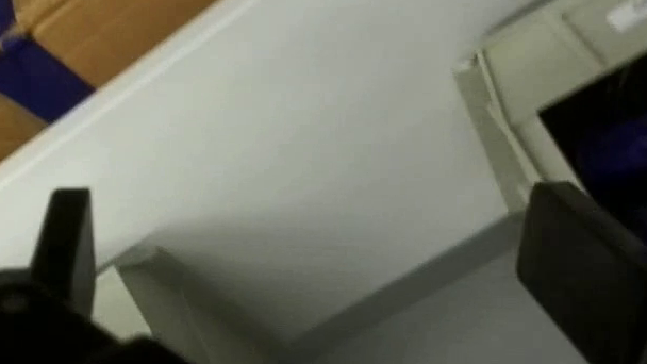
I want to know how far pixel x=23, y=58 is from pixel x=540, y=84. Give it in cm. Somewhere around 31.8 centimeters.
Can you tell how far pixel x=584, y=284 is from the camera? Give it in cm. I'd estimate 14.4 centimeters.
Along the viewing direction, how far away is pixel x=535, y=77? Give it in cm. Its depth is about 40.4 centimeters.
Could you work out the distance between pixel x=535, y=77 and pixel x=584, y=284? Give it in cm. 27.5 centimeters or so.
